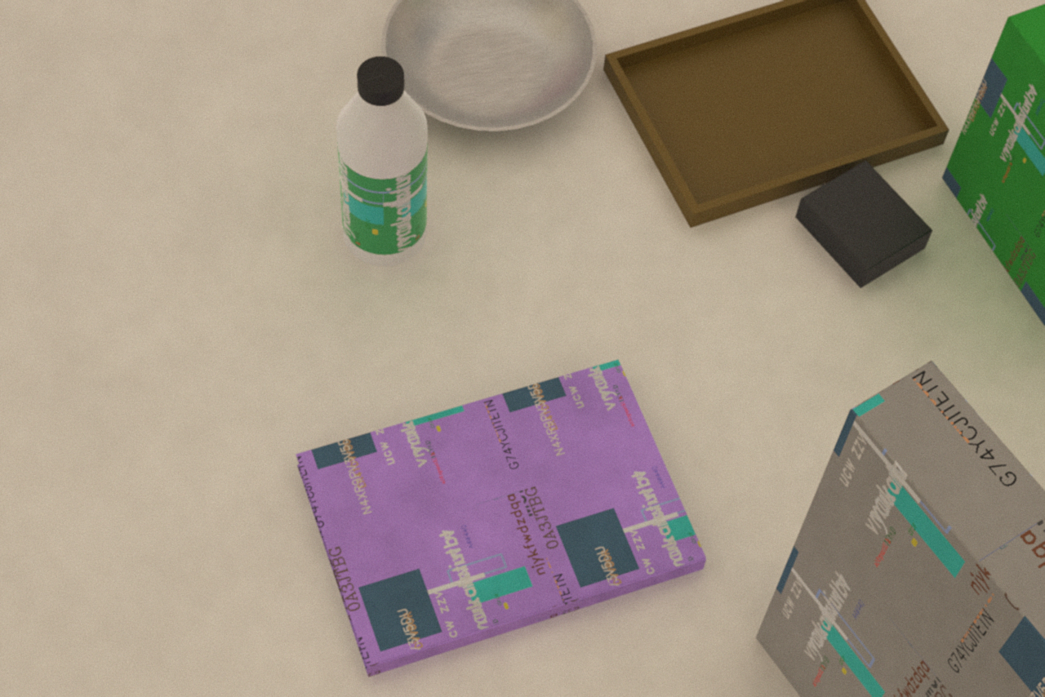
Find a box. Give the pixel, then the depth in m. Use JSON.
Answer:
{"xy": [863, 224], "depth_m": 1.345}

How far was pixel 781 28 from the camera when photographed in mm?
1461

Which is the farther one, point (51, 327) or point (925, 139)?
point (925, 139)

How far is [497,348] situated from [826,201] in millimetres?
261

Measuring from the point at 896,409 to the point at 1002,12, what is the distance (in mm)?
643

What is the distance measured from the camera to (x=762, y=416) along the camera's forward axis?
1291 mm

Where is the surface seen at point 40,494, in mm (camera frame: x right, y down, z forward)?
(-315, 95, 1237)

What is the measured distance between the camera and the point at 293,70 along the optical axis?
142.2 centimetres

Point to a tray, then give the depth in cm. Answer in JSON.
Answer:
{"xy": [771, 104], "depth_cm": 142.3}

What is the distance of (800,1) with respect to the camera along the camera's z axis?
145.6 centimetres

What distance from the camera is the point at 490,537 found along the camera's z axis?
1.218 meters

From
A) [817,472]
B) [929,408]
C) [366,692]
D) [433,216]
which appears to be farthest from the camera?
[433,216]

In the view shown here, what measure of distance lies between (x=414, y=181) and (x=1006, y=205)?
41.7 centimetres

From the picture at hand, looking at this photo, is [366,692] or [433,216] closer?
[366,692]

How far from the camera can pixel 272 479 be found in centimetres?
125.0

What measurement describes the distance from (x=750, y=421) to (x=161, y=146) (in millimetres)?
472

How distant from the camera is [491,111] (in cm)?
140.6

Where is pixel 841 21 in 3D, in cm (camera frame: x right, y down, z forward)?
(24.7, -25.3, 146.7)

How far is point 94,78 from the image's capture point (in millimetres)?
1409
